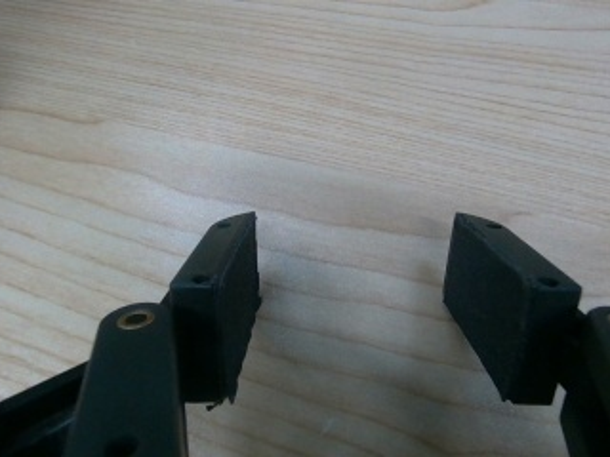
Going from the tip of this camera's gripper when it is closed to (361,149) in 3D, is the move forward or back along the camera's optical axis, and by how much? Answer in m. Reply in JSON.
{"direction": "forward", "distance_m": 0.023}

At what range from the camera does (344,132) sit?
5.48 inches

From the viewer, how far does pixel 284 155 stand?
0.447 ft

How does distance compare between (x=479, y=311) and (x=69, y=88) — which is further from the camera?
(x=69, y=88)

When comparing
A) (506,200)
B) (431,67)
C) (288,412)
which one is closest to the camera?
(288,412)

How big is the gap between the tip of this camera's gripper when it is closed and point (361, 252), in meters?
0.009

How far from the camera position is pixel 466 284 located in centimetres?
8.5

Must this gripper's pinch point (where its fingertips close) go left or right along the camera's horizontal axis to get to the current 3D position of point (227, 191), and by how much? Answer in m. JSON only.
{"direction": "left", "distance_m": 0.035}

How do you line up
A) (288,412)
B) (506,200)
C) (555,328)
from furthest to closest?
(506,200) > (288,412) > (555,328)

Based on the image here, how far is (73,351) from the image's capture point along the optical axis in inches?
4.39

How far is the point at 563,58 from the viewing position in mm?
148

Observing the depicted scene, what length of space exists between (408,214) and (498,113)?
51 millimetres

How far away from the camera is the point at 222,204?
12.9 cm

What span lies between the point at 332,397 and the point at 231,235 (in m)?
0.049

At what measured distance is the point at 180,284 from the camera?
6.8 centimetres

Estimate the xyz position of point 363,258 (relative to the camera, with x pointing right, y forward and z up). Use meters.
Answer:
(0.017, 0.119, -0.008)

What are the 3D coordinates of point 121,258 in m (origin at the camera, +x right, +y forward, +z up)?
(-0.054, 0.123, -0.009)

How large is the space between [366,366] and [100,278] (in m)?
0.079

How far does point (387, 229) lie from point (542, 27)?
107 millimetres

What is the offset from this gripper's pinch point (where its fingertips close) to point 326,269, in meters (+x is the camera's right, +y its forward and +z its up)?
(-0.004, 0.006, -0.005)

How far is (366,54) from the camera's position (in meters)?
0.155

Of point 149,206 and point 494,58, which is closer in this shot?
point 149,206

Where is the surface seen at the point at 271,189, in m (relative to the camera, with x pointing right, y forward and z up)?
(-0.010, 0.131, 0.012)

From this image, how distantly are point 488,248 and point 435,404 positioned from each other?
1.82 inches

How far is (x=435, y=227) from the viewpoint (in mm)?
122

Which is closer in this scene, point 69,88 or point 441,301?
point 441,301

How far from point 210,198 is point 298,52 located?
69 millimetres
